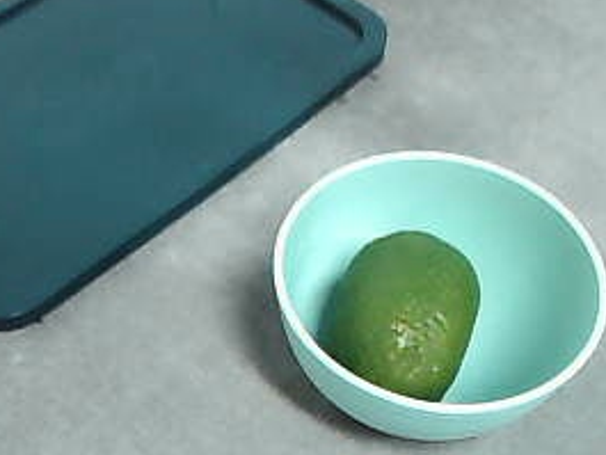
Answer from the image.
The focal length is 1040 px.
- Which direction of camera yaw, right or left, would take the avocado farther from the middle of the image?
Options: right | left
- left
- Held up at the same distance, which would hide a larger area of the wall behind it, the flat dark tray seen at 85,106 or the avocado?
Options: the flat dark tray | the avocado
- the flat dark tray
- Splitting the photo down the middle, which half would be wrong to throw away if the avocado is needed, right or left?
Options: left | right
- right
